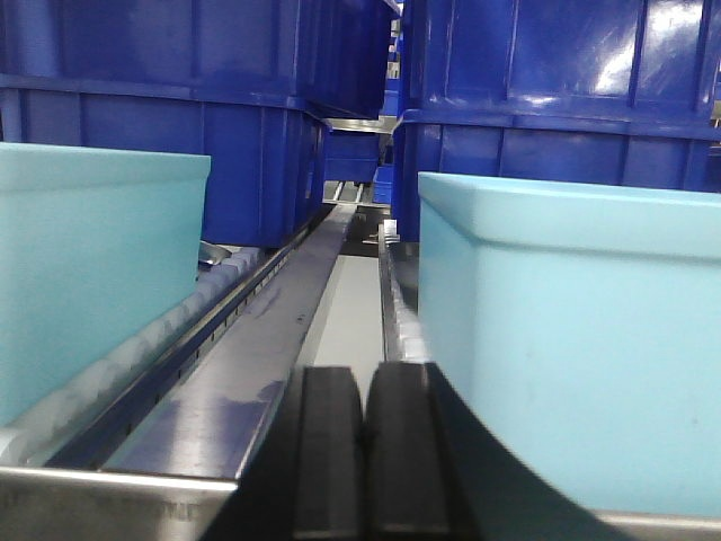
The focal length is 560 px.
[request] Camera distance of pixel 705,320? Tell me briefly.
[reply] Roughly 18.3 centimeters from the viewpoint.
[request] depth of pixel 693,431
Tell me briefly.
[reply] Roughly 19.4 centimeters.
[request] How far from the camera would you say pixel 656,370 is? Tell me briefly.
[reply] 18.8 centimeters, roughly.
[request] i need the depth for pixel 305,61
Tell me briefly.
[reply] Depth: 62.7 centimeters.
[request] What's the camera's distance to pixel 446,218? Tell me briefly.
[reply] 28.8 centimeters or so.
